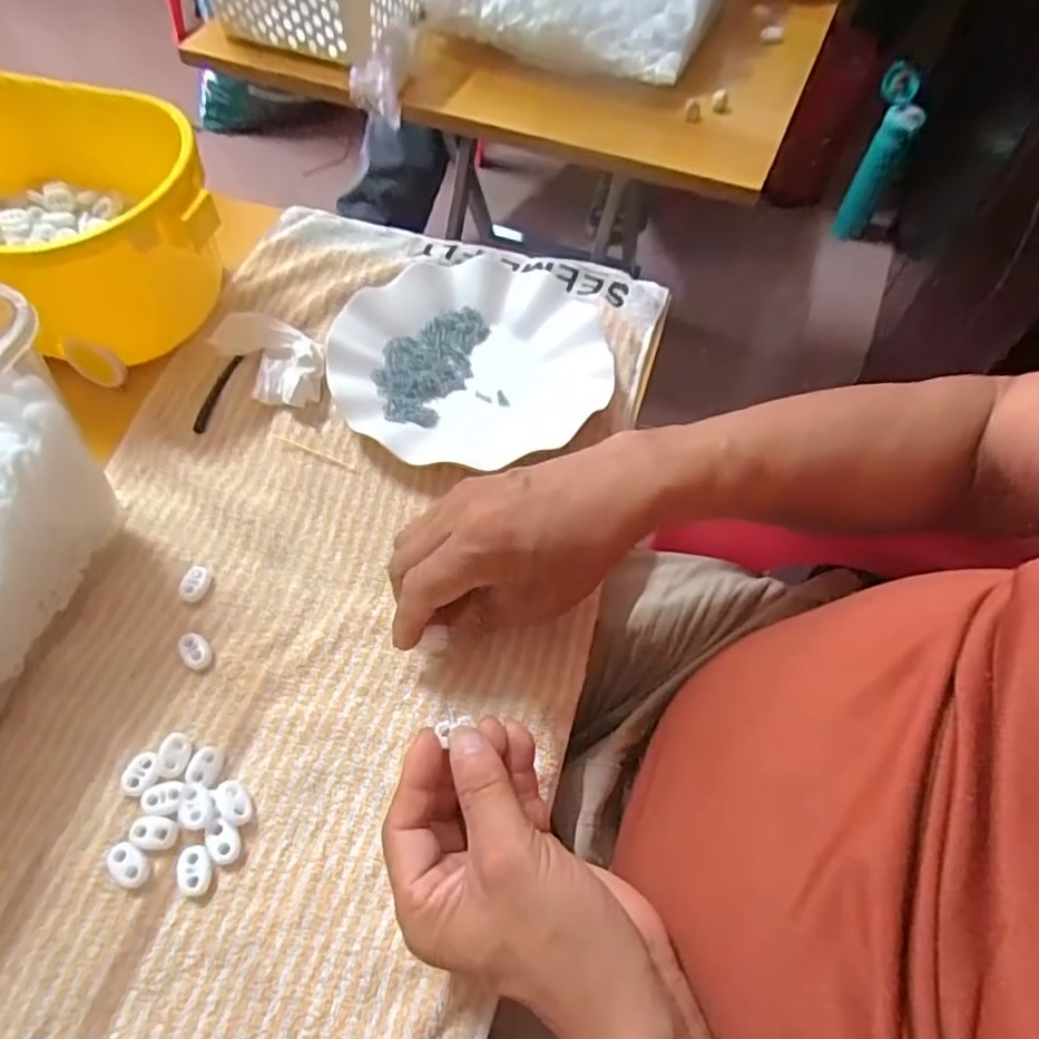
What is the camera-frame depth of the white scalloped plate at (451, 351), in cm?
44.3
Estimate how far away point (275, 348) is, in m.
0.42
